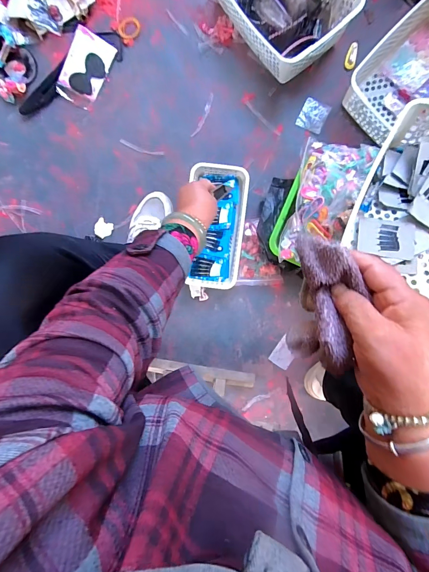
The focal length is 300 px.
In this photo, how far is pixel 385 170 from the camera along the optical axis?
490 mm

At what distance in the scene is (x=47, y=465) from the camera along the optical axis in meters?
0.133

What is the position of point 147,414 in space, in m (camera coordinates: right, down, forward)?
(-0.054, 0.103, 0.243)

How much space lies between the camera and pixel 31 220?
28.82 inches

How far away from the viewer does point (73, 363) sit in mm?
213

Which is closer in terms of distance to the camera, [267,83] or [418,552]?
[418,552]

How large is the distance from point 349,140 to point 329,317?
0.616 m

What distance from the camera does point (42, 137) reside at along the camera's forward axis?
71.7 centimetres

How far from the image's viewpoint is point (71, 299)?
0.288m

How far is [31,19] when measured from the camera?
0.661 meters

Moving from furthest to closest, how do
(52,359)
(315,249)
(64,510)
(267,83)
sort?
(267,83) → (315,249) → (52,359) → (64,510)

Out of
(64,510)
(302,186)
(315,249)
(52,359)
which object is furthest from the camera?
(302,186)

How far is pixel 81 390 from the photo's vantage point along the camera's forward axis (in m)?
0.197

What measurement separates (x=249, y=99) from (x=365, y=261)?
61.9 centimetres

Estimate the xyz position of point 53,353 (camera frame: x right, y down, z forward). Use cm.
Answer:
(-11.7, 4.9, 22.1)

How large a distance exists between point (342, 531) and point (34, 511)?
7.67 inches

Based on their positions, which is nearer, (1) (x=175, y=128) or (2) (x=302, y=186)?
(2) (x=302, y=186)

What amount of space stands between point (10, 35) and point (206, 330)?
0.804m

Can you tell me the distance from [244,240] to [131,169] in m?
0.317

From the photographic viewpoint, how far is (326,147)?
0.603 meters

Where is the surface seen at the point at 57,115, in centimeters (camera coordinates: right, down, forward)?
(-36.7, -39.9, 71.1)

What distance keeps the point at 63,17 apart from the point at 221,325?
778mm

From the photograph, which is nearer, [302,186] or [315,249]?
[315,249]
